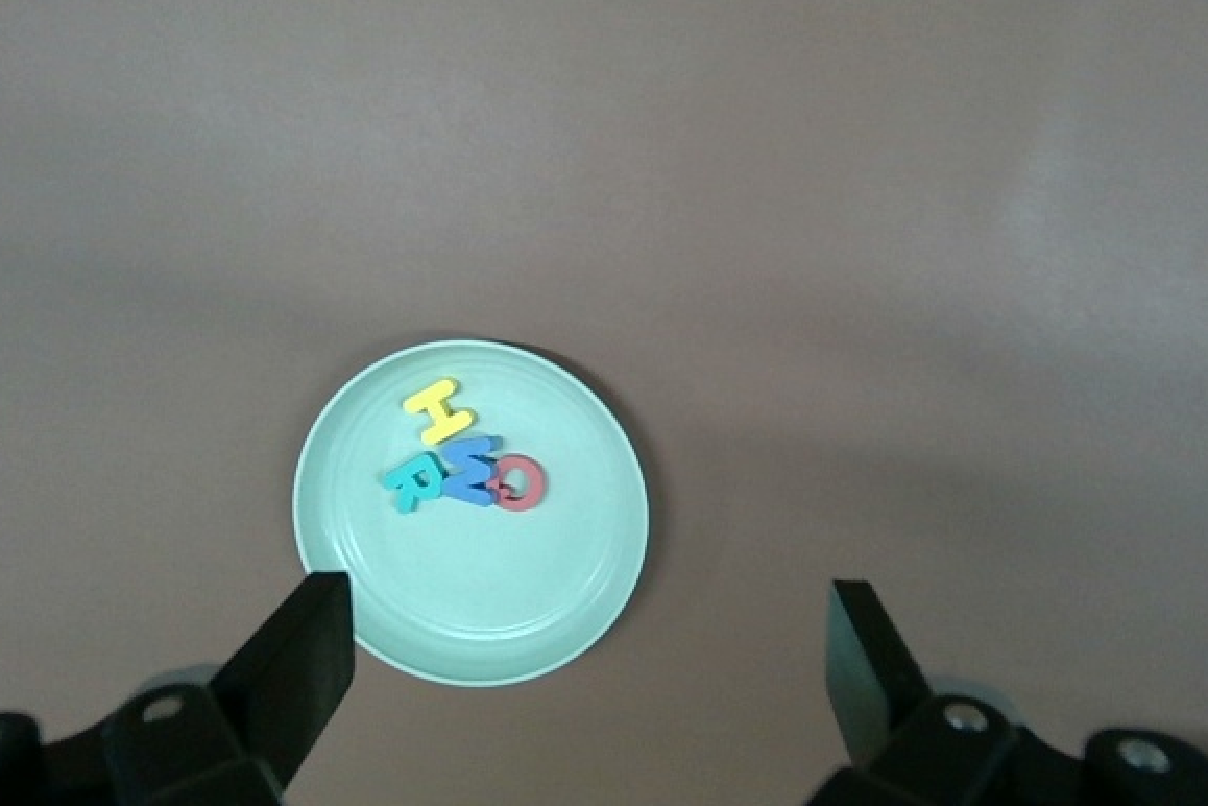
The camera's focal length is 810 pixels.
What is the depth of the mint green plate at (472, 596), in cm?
45.7
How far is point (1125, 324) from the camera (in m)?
0.452
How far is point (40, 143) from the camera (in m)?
0.461
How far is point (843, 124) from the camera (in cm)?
44.6
